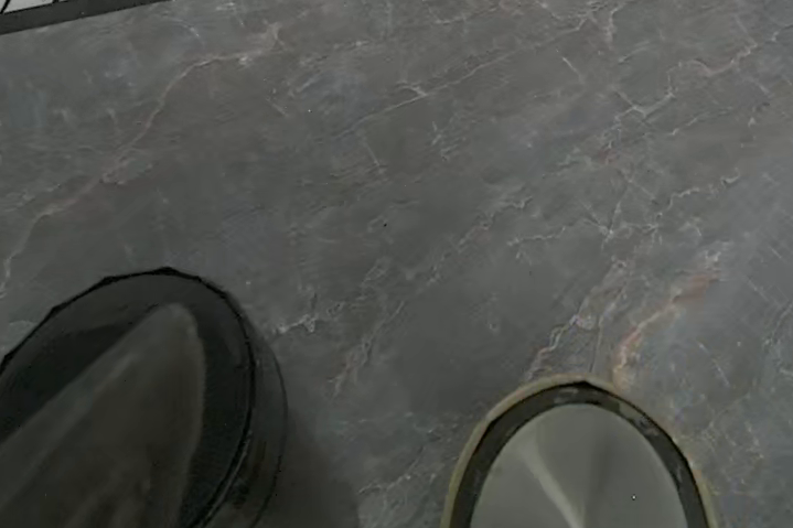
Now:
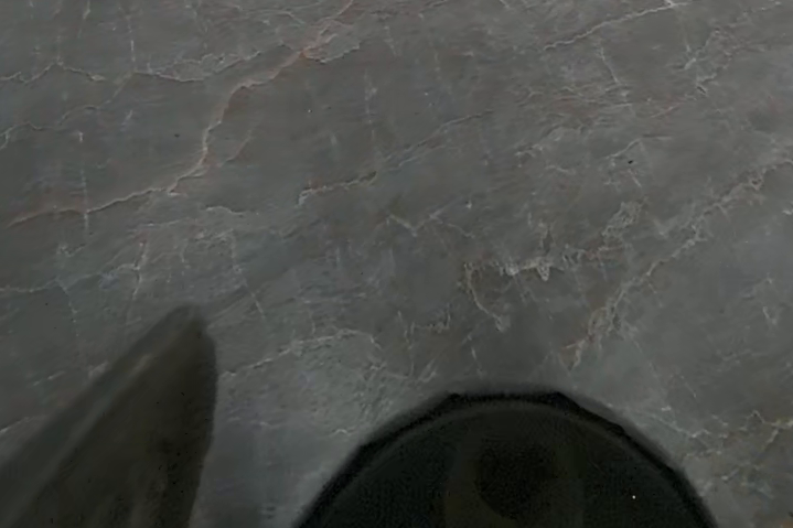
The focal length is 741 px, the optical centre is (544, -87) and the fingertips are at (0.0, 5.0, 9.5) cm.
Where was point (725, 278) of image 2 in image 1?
[458, 303]
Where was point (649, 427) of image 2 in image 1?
[393, 431]
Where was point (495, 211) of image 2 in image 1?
[270, 283]
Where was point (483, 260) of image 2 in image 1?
[258, 325]
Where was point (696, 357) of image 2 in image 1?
[433, 369]
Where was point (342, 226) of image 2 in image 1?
[134, 318]
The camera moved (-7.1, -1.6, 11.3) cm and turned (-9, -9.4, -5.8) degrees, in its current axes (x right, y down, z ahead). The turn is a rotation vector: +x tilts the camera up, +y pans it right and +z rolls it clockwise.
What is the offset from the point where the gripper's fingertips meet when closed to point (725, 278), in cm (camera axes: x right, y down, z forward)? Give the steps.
Match in image 1: (458, 303)
Lens distortion: small
Without the rotation = (458, 303) rotated by (9, 9.4, 5.8) degrees = (551, 158)
Disparity in x = 551 - 725 = -174 px
Pixels from centre = 551 - 544 = 7 px
Depth = (focal length · move right - pixels from centre · move ahead) / disparity = (741 · (-7.1) - 7 · 11.3) / (-174) = (-5261.1 - 79.1) / (-174) = -5340.2 / (-174) = 30.7 cm
Right of the camera ≈ 7.5 cm
Down from the camera ≈ 14.2 cm
From the fingertips = (right, down, depth) - fingertips = (7.5, 14.2, 30.7) - (0.0, 5.0, 9.5) = (7.5, 9.2, 21.2) cm
Is that point where the fingertips would close? no
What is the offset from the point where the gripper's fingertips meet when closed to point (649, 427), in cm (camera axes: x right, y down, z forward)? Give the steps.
Match in image 1: (393, 431)
Lens distortion: small
Without the rotation = (393, 431) rotated by (9, 9.4, 5.8) degrees = (484, 255)
Disparity in y = 255 - 427 = -172 px
Pixels from centre = 255 - (-87) = 342 px
Depth = (focal length · move down - pixels from centre · move ahead) / disparity = (741 · (-1.6) - 342 · 11.3) / (-172) = (-1185.6 - 3864.6) / (-172) = -5050.2 / (-172) = 29.4 cm
Right of the camera ≈ 4.2 cm
Down from the camera ≈ 19.1 cm
From the fingertips = (right, down, depth) - fingertips = (4.2, 19.1, 29.4) - (0.0, 5.0, 9.5) = (4.2, 14.1, 19.9) cm
Is that point where the fingertips would close? no
